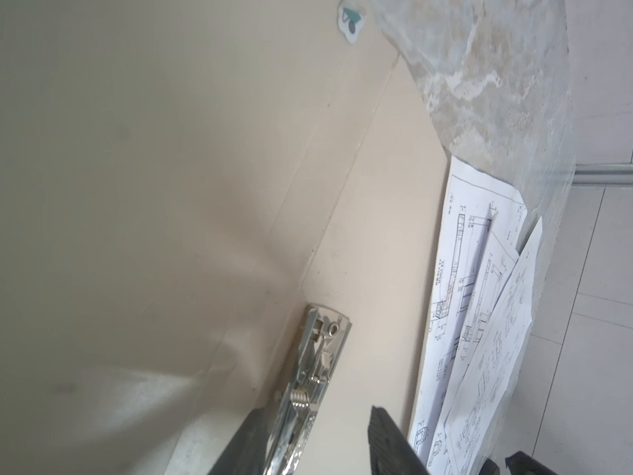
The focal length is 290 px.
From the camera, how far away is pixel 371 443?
0.292ft

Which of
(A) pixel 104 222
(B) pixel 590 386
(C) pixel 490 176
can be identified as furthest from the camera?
(B) pixel 590 386

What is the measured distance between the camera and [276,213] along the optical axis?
9.8 cm

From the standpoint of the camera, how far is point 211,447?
93 millimetres

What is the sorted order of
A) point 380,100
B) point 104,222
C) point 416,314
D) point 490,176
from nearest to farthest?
point 104,222 → point 380,100 → point 416,314 → point 490,176

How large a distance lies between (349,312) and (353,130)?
0.074 meters

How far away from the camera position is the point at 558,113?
0.359m

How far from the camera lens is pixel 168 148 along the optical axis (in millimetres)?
74

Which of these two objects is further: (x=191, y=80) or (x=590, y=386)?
(x=590, y=386)

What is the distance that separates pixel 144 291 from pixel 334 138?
0.259 feet

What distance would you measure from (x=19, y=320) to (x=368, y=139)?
0.119 m

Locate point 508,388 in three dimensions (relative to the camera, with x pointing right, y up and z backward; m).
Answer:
(0.329, -0.241, -0.469)

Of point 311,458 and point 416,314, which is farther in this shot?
point 416,314

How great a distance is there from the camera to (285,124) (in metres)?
0.096

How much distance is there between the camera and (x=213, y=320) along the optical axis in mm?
88

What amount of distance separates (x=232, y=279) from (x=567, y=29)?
0.479 metres

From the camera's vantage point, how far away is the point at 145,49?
6.8 cm

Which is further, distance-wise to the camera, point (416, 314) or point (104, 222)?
point (416, 314)

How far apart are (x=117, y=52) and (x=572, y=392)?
0.733 m

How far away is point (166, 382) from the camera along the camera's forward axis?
3.18 inches

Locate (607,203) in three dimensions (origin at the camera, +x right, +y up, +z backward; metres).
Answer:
(0.558, 0.059, -0.543)

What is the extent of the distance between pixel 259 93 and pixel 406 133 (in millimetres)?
83

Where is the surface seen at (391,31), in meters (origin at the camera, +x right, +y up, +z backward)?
(0.032, 0.081, -0.125)
